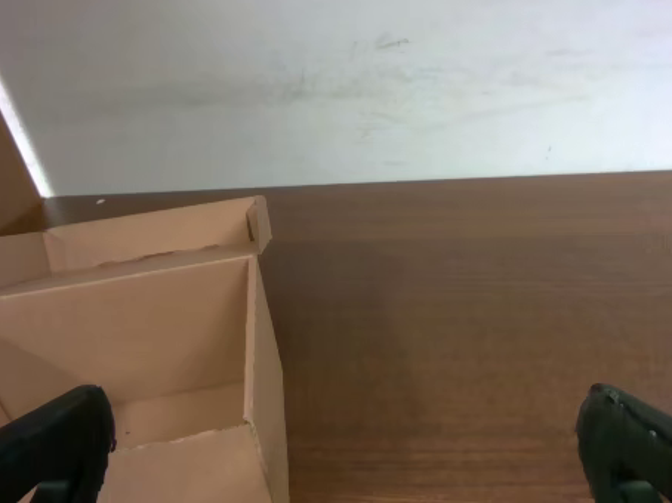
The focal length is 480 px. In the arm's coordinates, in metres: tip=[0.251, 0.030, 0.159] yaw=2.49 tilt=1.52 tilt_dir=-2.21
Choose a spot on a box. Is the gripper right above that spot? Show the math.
Box: at (114, 304)
Where the gripper would land: below the image
Offset right in the image ≈ -0.158 m
Offset up in the image ≈ 0.173 m
Image right, in the arm's axes = (cos(yaw), sin(yaw)) = (cos(2.49), sin(2.49)) = (-0.795, 0.606)
Image up, in the arm's axes = (-sin(yaw), cos(yaw)) = (-0.606, -0.795)
Move = offset right × image right + offset up × image up = -0.158 × (-0.795, 0.606) + 0.173 × (-0.606, -0.795) = (0.021, -0.233) m
Goal = tip + move = (0.251, 0.030) + (0.021, -0.233) = (0.272, -0.203) m
Length of the move = √(0.021² + (-0.233)²) = 0.234 m
Lined up (within 0.02 m)? 0.234 ≥ 0.02, so no
